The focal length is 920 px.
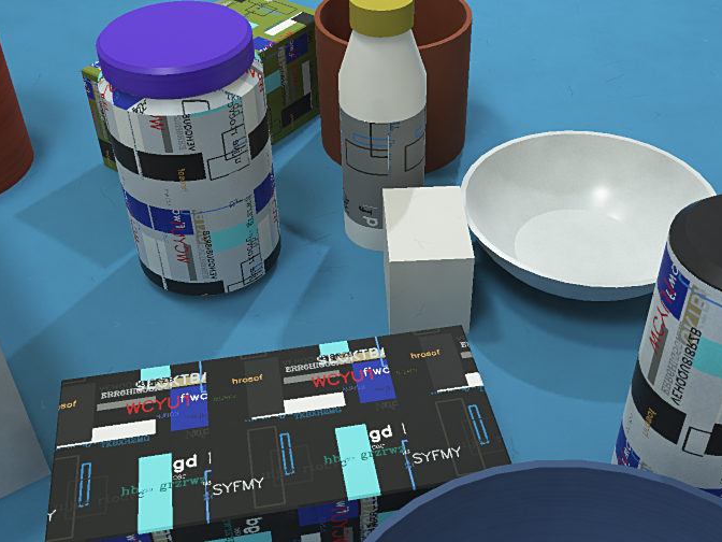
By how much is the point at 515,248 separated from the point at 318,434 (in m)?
0.188

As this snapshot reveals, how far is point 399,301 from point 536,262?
9.0 cm

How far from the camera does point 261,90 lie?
0.419m

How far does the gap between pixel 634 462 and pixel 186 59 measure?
243mm

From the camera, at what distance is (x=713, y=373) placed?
29.2 centimetres

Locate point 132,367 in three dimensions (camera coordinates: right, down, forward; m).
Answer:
(-0.107, 0.045, 0.433)

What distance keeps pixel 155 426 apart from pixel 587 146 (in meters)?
0.291

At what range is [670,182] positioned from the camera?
489mm

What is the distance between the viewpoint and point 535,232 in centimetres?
49.5

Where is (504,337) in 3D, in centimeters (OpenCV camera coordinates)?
(6.9, 3.2, 44.1)

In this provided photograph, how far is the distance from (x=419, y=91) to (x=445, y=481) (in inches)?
7.77

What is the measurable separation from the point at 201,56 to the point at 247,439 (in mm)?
163

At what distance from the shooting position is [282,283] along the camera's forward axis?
1.558ft

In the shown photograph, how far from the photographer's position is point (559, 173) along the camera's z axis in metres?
0.513

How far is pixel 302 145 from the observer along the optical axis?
57.2cm

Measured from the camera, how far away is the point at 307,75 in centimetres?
57.3

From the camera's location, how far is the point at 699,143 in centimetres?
56.4

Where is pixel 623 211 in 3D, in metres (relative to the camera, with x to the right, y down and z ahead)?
(0.145, -0.033, 0.502)
